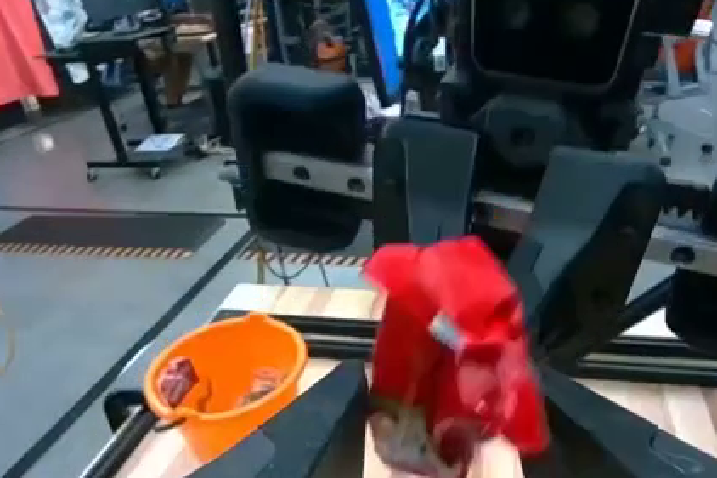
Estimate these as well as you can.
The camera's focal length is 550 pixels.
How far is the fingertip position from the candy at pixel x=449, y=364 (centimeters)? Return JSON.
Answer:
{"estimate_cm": 2.2}
